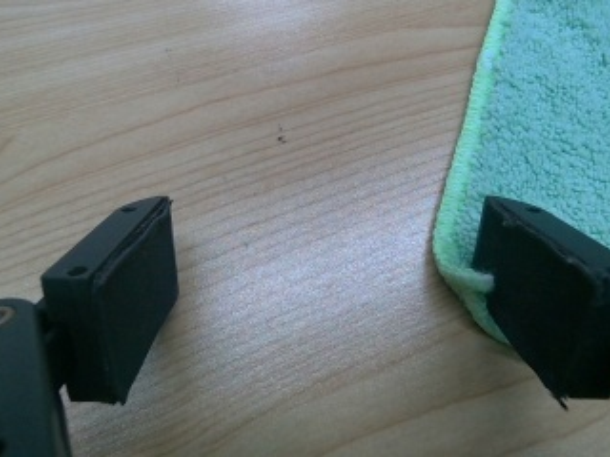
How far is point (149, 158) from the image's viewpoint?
0.385 feet

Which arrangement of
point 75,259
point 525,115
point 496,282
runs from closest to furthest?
point 75,259 < point 496,282 < point 525,115

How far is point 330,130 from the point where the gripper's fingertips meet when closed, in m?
0.029

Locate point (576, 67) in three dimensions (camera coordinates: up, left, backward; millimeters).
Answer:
(48, -82, -124)

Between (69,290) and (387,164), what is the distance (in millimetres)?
87

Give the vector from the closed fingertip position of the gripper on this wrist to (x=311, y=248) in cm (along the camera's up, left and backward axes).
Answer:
(-1.0, 0.2, 0.0)

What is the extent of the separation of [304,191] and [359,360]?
4.7 cm

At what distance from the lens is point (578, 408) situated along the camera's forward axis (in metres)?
0.095

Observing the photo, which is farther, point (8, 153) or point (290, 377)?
point (8, 153)

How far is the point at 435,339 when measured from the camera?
100 mm

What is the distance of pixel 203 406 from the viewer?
0.093 metres

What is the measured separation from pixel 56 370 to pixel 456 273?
0.080 meters

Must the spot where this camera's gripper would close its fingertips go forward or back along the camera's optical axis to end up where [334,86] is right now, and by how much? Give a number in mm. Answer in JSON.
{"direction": "forward", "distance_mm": 22}

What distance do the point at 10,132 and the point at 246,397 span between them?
0.336 feet

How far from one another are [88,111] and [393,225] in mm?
96

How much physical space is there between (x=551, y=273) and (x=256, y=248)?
2.60 inches

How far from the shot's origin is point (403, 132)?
0.123 metres

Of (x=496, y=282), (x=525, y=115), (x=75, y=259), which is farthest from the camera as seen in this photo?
(x=525, y=115)

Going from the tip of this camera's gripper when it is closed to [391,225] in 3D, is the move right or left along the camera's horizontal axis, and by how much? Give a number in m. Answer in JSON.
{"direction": "right", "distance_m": 0.020}

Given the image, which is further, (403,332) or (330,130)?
(330,130)

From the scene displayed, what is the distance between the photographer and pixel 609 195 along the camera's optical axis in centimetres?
10.2

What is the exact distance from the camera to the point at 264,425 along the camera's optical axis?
92 millimetres

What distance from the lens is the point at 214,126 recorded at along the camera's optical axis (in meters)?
0.122

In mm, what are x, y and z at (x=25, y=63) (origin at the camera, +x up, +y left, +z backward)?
(53, 89, -130)

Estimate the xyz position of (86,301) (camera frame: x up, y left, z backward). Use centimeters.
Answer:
(-1.1, 3.3, -6.1)

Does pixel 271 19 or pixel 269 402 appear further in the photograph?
pixel 271 19

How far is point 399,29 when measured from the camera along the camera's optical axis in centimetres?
14.0
